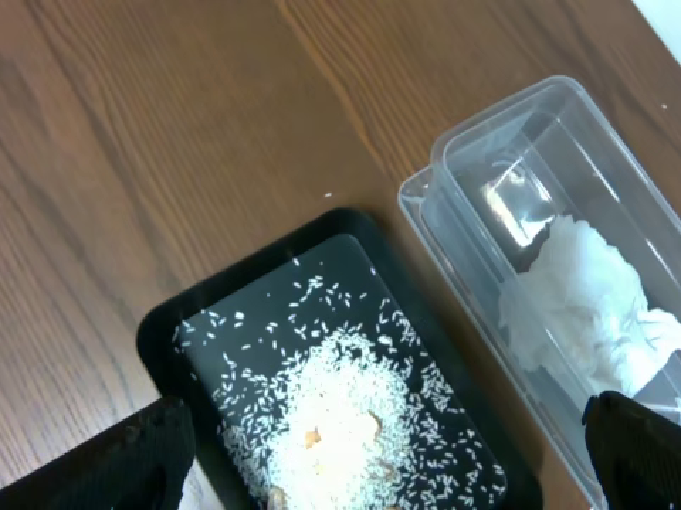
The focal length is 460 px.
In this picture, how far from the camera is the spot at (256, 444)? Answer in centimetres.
35.1 centimetres

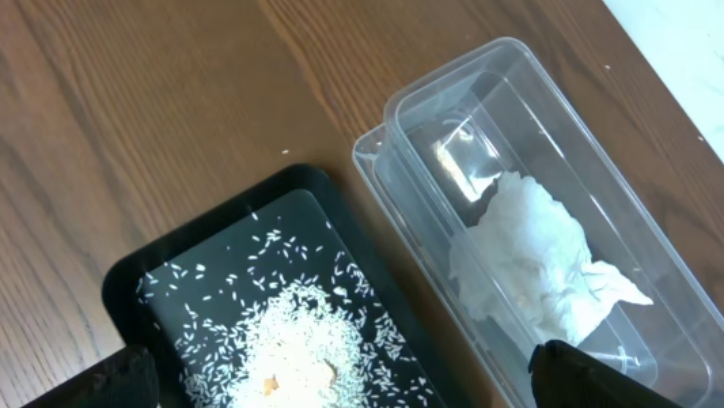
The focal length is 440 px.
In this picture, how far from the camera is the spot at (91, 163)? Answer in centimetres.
35.9 centimetres

